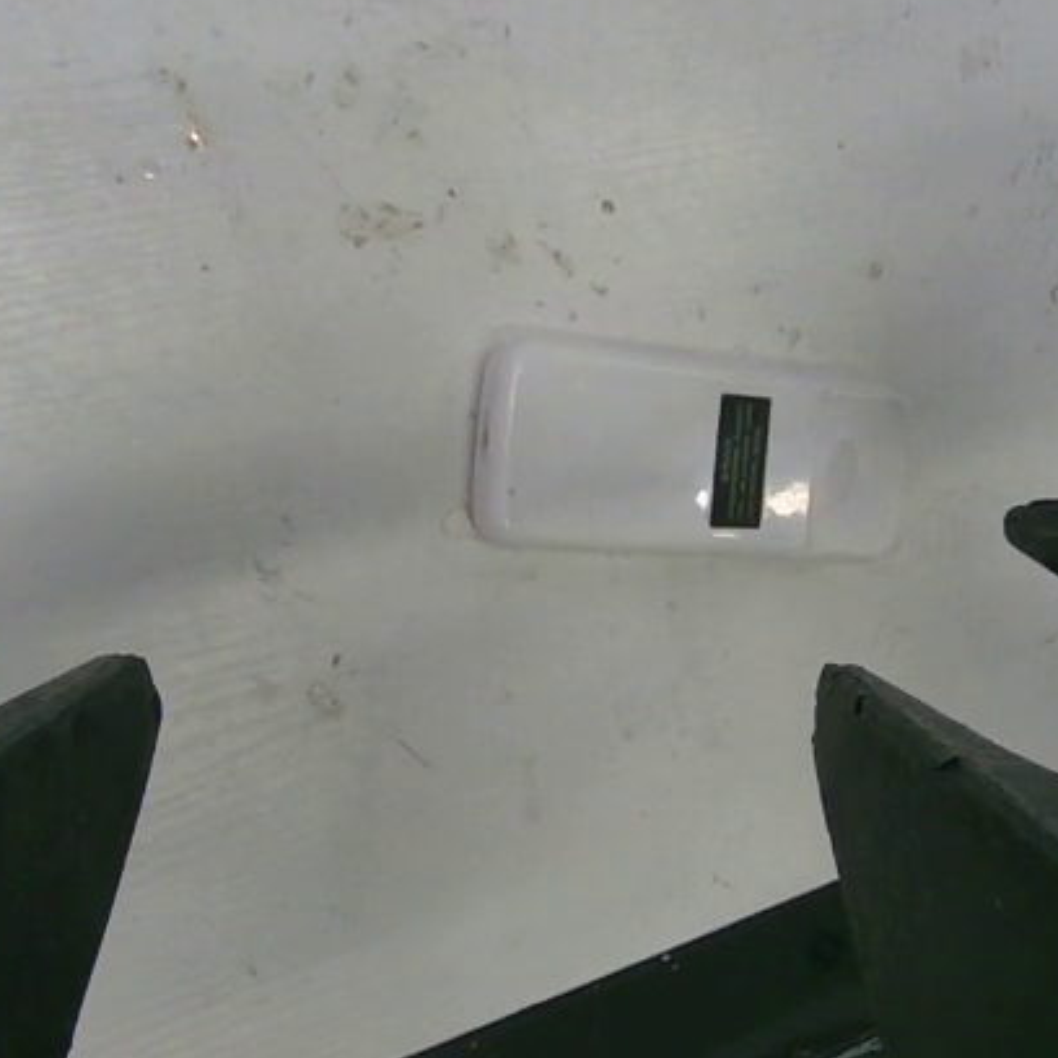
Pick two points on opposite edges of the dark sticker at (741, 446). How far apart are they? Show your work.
Real size: about 3.6 cm
Edge pixels: (733, 527), (747, 398)
Size in pixels = sqrt((747 - 733)^2 + (527 - 398)^2) = 130 px
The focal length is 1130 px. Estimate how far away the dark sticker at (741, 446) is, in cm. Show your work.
Depth = focal length * real size / size in pixels = 1130 * 3.6 / 130 = 31.3 cm
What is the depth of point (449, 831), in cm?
31.3
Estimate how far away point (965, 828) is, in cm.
9.7
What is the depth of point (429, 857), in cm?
31.2
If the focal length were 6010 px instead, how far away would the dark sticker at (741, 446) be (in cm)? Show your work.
Depth = focal length * real size / size in pixels = 6010 * 3.6 / 130 = 166.4 cm
